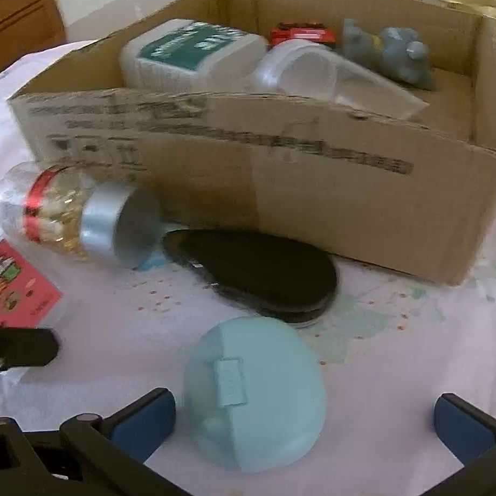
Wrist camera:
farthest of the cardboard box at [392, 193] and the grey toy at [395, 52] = grey toy
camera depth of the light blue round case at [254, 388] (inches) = 5.2
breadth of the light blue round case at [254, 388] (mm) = 50
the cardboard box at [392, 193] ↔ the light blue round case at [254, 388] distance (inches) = 3.3
